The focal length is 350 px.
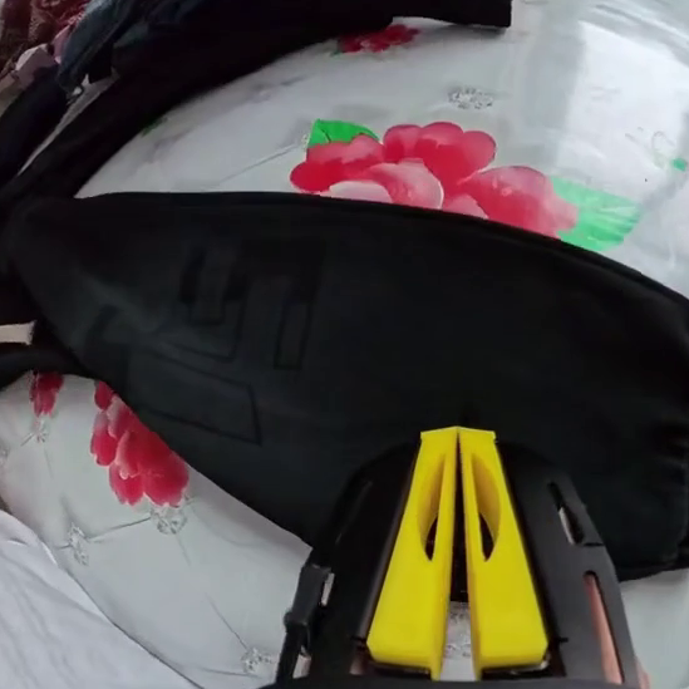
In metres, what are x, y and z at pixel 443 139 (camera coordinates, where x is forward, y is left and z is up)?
(0.216, -0.055, 0.139)

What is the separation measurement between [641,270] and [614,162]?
8.6 centimetres

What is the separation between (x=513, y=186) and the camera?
190mm

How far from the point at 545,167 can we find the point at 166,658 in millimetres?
408

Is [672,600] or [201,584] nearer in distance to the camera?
[672,600]

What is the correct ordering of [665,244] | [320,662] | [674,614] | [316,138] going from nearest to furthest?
[320,662] < [674,614] < [665,244] < [316,138]

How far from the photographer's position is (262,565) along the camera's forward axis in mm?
166

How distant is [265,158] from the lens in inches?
10.04

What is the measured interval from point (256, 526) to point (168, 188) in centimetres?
27.3

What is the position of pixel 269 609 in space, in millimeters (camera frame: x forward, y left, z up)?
(158, 51, -138)

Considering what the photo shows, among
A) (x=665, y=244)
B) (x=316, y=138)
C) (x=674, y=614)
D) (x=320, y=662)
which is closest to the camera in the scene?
(x=320, y=662)

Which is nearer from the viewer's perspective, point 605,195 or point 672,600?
point 672,600

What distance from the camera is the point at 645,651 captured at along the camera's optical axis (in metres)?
0.087

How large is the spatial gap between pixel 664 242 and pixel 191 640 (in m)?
0.387

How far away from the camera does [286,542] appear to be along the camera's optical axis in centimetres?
16.6

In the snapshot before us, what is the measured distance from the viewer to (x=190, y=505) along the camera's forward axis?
0.191 metres

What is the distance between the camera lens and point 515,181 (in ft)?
0.627

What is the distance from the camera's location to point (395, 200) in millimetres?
209

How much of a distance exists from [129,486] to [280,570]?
0.124 m

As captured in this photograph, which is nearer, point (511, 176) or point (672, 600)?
point (672, 600)

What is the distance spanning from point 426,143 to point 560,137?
0.295ft

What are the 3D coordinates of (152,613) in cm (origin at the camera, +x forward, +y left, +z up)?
(18.1, 14.6, -16.4)

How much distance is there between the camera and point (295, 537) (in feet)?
0.545
